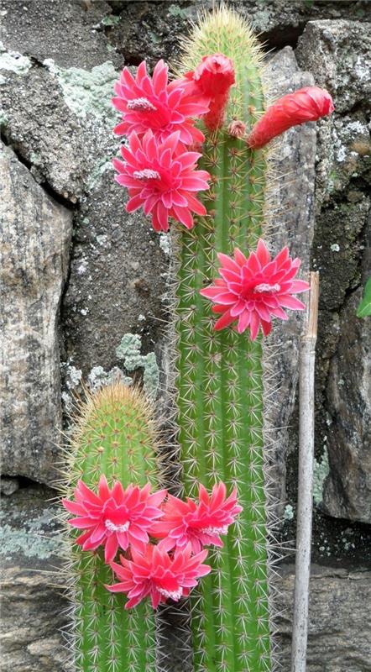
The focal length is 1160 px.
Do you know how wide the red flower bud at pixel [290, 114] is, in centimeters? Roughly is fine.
2 centimeters
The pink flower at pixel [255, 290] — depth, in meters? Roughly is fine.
0.75 meters
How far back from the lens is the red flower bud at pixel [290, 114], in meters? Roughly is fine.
0.76 meters
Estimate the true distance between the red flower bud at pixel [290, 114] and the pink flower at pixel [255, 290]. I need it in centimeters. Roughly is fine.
12 centimeters
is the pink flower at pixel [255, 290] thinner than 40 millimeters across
No
